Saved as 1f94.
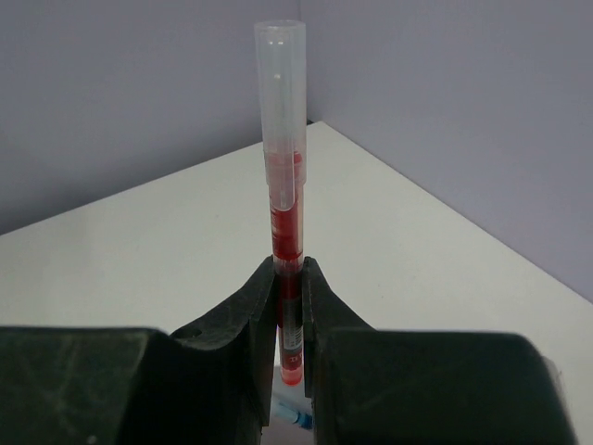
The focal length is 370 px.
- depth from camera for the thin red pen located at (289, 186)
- 10.3cm
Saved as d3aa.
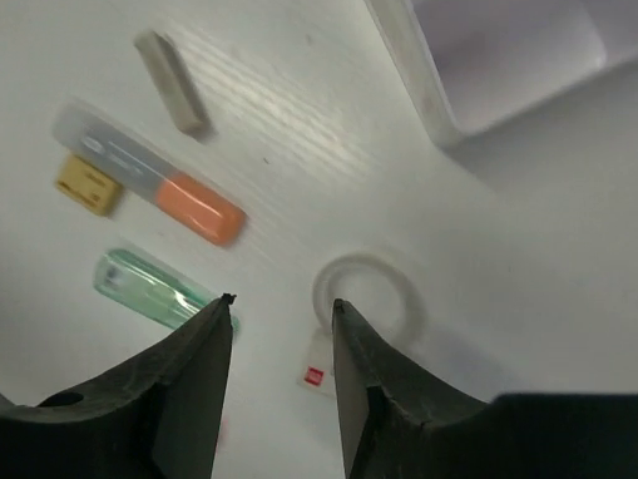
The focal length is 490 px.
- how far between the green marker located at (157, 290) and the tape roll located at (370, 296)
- 11.7cm
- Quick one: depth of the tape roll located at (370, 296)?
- 26.5cm
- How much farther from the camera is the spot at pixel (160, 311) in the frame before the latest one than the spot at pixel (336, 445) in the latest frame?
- 14.1cm
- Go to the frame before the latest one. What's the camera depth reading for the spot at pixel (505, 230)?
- 44.6cm
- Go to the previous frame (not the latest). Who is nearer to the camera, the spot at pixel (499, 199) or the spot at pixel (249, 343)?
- The spot at pixel (249, 343)
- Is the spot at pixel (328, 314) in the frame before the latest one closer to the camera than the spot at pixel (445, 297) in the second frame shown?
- Yes
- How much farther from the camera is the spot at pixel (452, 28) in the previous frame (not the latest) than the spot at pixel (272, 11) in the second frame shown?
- 13.6cm
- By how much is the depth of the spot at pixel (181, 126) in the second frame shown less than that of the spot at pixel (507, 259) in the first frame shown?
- 18.6cm
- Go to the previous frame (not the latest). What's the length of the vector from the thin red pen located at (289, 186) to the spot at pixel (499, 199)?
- 41.0cm
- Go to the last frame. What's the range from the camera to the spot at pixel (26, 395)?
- 29.4cm
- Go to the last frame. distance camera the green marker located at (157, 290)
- 26.7cm
